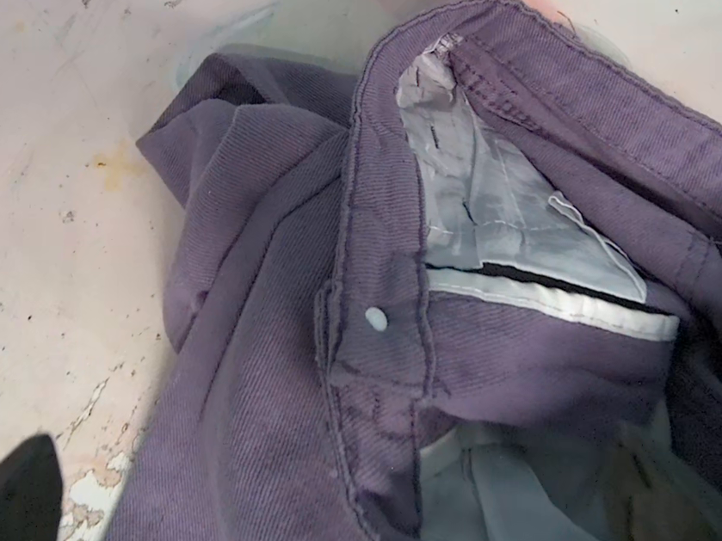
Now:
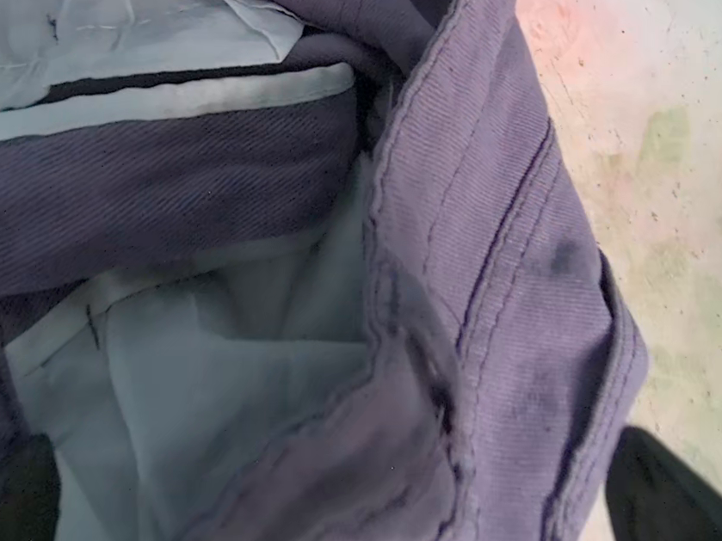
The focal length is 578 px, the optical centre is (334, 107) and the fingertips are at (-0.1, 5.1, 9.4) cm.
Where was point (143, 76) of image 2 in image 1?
[548, 278]
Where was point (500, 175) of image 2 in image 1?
out of view
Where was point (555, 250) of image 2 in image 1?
out of view
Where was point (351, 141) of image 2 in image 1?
[663, 382]
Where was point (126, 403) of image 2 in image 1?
[495, 535]
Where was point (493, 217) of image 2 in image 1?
out of view
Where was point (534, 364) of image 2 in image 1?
out of view
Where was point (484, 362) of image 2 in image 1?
out of view
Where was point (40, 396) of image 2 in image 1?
[433, 500]
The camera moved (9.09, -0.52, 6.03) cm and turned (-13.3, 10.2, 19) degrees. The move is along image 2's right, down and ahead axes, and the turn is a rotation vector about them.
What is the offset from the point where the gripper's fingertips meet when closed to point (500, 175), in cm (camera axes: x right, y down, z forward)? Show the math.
In image 1: out of view, so can't triangulate
Depth ~ 16.8 cm
Right of the camera ~ 4.8 cm
Down from the camera ~ 1.8 cm
Offset = (right, down, depth) - fingertips = (4.8, 1.8, 16.8) - (-0.1, 5.1, 9.4) = (4.9, -3.3, 7.4) cm
Would the fingertips close on that exact spot? no
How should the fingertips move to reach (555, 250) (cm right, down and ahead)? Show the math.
In image 1: out of view, so can't triangulate
Depth ~ 17.0 cm
Right of the camera ~ 6.5 cm
Down from the camera ~ 3.9 cm
Offset = (right, down, depth) - fingertips = (6.5, 3.9, 17.0) - (-0.1, 5.1, 9.4) = (6.6, -1.2, 7.6) cm
Would the fingertips close on that exact spot? no
